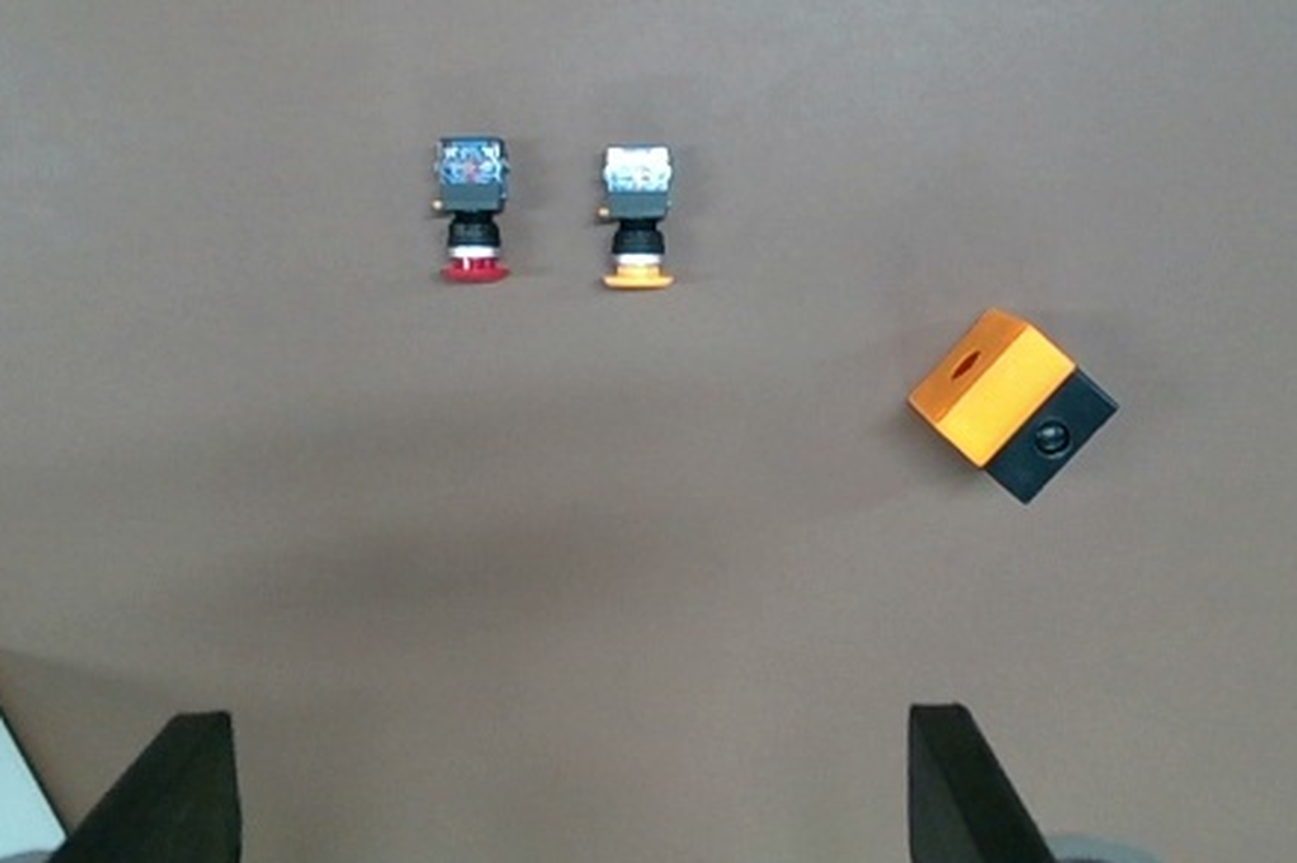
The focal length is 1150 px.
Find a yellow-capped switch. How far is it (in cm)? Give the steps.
Pixel: (1005, 397)
Edges: (956, 349), (1069, 456)
Apparent span = √((1069 - 956)² + (456 - 349)²) = 156 px
Real span ≈ 8.3 cm
Depth = focal length × real span / apparent span = 1150 × 8.3 / 156 = 61.2 cm
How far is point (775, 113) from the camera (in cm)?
64.3
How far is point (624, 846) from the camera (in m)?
0.70
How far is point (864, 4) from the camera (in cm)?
63.4
